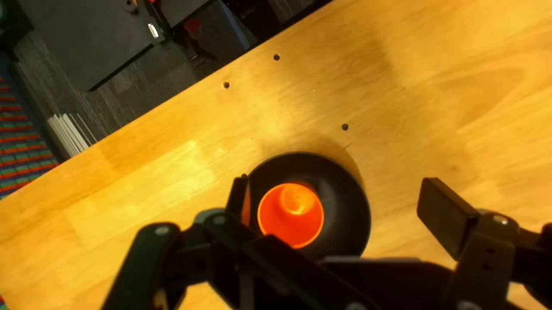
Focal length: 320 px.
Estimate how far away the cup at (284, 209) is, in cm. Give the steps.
Physical span ≈ 9.1 cm
Edge pixels: (261, 198), (322, 227)
Span in pixels = √((322 − 261)² + (227 − 198)²) = 68 px
Distance = focal length × physical span / span in pixels = 320 × 9.1 / 68 = 42.8 cm
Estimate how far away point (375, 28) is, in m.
0.41
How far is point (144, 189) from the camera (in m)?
0.51
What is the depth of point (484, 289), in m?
0.07
